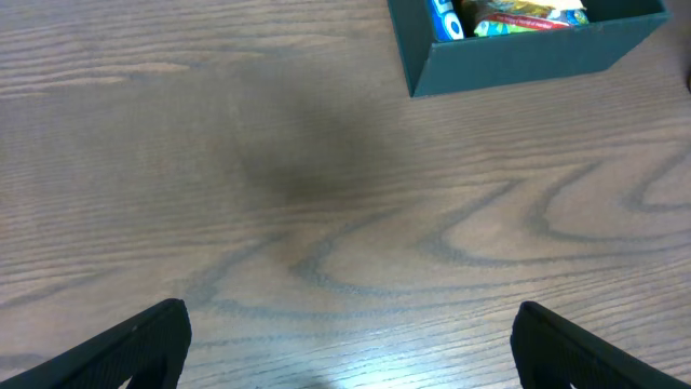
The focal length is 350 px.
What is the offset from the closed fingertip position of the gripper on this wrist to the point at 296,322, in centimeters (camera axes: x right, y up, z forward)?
(-4.2, -6.9, 18.9)

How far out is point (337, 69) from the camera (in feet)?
1.133

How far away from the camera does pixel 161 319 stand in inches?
3.39

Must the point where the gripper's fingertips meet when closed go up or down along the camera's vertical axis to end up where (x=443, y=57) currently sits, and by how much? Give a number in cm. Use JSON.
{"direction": "up", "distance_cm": 14.5}

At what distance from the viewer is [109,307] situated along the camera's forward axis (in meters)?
0.282

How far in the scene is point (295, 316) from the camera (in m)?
0.285

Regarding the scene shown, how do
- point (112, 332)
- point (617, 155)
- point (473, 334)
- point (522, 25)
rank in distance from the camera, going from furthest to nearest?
point (617, 155), point (522, 25), point (473, 334), point (112, 332)

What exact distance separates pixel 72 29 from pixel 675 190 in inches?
23.80

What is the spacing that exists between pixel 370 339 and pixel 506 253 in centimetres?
13.8

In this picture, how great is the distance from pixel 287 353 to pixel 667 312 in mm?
321

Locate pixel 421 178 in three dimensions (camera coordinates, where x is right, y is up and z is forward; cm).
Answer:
(6.6, 1.5, 31.9)

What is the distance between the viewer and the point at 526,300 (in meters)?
0.294

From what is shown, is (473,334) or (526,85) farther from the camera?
(526,85)

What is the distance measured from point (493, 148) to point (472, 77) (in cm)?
6.9

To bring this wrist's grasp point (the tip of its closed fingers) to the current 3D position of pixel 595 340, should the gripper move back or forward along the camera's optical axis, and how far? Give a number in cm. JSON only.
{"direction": "back", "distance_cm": 2.5}

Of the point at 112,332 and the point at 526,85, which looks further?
the point at 526,85

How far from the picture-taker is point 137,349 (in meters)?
0.076

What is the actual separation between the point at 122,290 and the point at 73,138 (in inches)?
5.87

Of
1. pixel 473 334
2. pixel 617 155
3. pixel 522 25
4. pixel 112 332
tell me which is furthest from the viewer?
pixel 617 155

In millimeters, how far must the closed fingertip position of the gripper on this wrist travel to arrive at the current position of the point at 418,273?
213

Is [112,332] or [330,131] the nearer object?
[112,332]

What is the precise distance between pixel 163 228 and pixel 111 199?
5.5cm

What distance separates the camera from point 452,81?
1.067ft

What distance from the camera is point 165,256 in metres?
0.294

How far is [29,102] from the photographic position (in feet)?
1.071

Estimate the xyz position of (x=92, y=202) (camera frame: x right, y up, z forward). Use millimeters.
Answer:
(-224, -6, 303)

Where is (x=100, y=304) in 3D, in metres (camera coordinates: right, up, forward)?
(-0.202, -0.089, 0.282)
